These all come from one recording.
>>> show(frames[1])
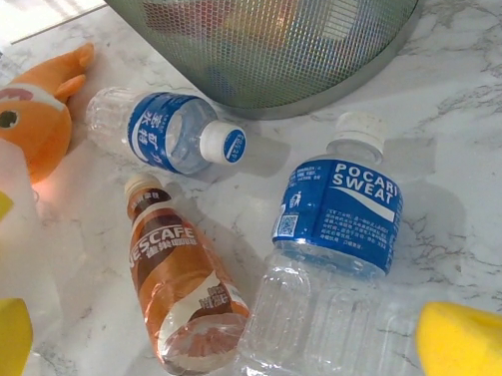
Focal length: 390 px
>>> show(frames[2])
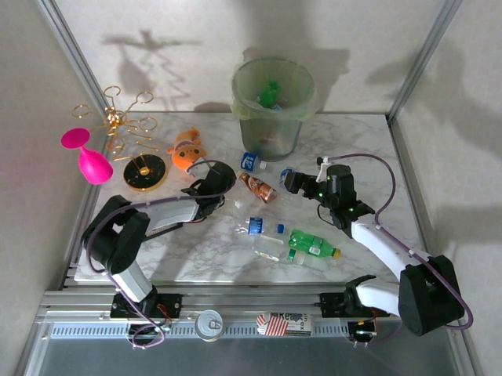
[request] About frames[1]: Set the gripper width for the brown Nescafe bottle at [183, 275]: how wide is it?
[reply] 5.3 cm
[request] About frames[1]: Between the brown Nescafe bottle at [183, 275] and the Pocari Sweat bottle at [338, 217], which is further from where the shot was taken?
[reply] The brown Nescafe bottle
